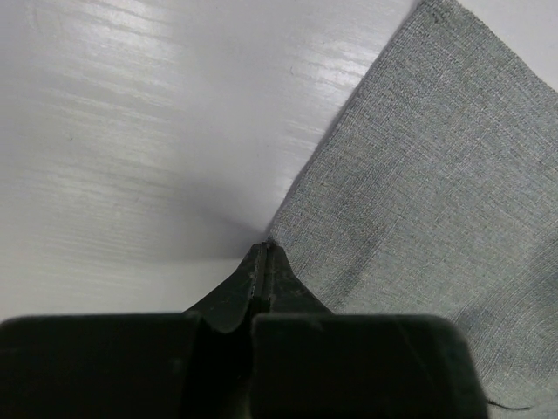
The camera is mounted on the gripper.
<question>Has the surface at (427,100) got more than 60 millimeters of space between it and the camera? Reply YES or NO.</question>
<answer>YES.</answer>
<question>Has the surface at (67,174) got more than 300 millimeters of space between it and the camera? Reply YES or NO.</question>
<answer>NO.</answer>
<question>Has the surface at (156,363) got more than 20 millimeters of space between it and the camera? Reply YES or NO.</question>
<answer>YES.</answer>
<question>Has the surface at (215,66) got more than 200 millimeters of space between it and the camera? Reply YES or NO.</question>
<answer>NO.</answer>
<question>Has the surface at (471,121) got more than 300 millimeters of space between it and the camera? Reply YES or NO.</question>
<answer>NO.</answer>
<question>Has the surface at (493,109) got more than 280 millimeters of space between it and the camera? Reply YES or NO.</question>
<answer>NO.</answer>
